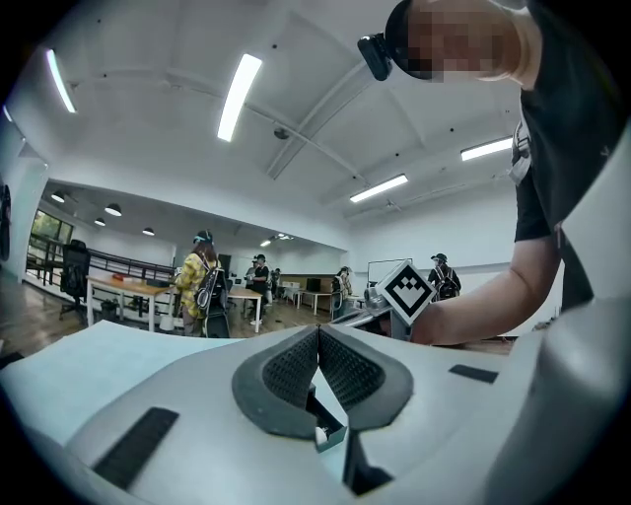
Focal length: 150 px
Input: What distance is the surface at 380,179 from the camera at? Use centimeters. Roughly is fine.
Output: About 288 cm from the camera.
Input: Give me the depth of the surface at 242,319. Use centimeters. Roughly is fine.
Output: I'd estimate 323 cm.
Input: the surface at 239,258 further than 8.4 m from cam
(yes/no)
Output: no
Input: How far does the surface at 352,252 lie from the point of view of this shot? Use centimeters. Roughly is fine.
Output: Depth: 464 cm.
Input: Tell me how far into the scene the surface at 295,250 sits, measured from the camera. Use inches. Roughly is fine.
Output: The surface at 295,250 sits about 249 in away.
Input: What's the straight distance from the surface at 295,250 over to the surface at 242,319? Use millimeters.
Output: Estimated: 3647 mm.
